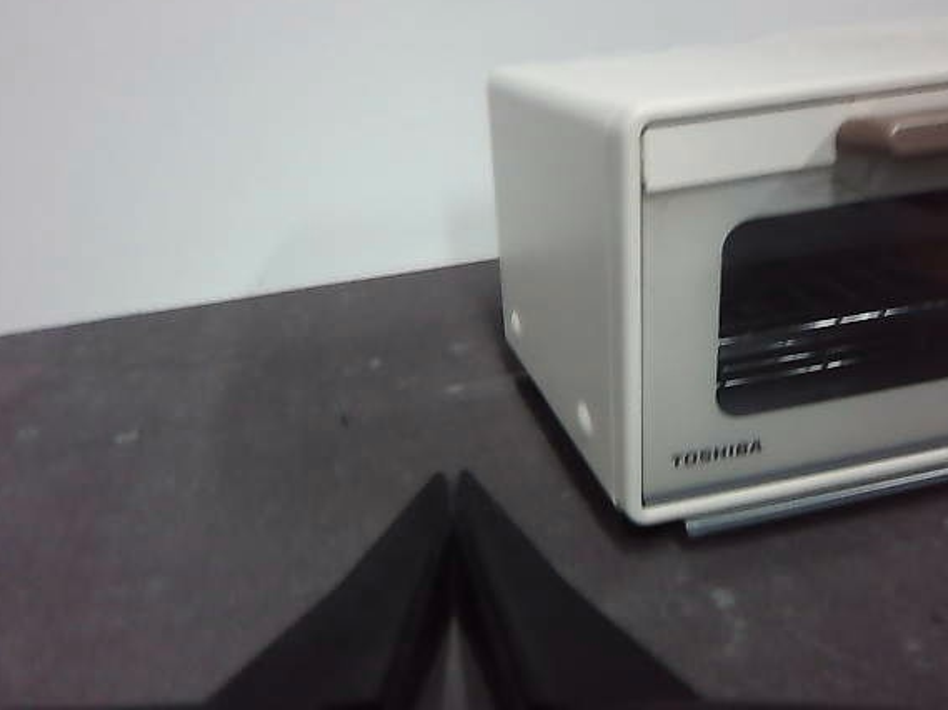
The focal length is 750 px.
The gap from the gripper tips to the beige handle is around 0.230 meters.
